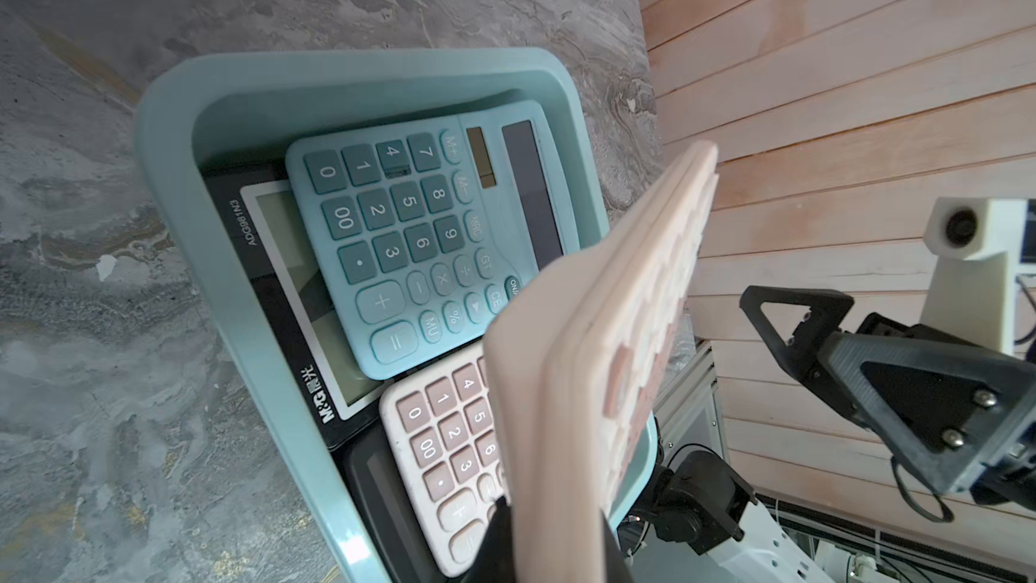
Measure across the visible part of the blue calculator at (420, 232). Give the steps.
Real size ~ 14.1 cm
Edges: (320, 267), (565, 182)
Apparent size = sqrt((565 - 320)**2 + (267 - 182)**2) = 259 px
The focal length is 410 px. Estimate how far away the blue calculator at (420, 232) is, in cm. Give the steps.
Distance from the camera = focal length * real size / apparent size = 410 * 14.1 / 259 = 22.3 cm
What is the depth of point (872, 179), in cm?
51.2
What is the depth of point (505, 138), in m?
0.233
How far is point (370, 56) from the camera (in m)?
0.163
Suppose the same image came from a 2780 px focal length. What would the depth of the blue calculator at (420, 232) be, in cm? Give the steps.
Distance from the camera = focal length * real size / apparent size = 2780 * 14.1 / 259 = 151.3 cm
